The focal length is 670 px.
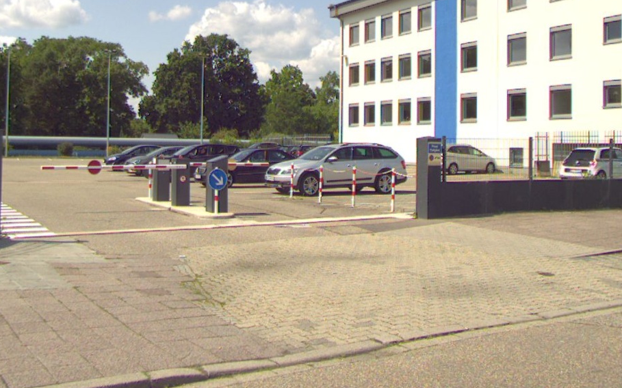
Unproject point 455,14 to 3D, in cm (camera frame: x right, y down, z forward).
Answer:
(891, -1084, 4274)

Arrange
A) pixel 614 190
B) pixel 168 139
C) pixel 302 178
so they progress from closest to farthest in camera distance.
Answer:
1. pixel 614 190
2. pixel 302 178
3. pixel 168 139

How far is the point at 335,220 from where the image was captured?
1323 cm

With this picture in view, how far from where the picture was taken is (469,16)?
4175cm

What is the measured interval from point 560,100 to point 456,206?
1075 inches

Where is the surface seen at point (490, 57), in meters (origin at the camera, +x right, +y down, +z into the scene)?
(10.42, -7.76, 40.48)

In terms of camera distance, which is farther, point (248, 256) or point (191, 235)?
point (191, 235)

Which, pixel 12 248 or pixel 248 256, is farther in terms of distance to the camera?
pixel 248 256

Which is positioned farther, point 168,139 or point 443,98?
point 168,139

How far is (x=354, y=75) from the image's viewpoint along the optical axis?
51790mm

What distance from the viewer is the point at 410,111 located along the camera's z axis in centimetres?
4665

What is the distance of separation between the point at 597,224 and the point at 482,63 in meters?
29.4

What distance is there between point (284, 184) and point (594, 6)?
895 inches

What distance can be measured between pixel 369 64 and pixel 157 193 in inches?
1600

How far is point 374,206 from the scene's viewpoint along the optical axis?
51.9ft

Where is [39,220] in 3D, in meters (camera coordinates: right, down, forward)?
(-5.06, 0.50, 12.13)

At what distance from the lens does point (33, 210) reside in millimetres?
13691

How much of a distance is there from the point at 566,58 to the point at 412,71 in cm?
1194

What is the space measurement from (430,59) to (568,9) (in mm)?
10348

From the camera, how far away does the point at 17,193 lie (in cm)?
1736

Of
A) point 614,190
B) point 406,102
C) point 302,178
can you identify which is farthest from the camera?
point 406,102

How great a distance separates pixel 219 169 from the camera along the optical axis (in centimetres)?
1371

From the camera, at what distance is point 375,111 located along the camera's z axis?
49873 mm
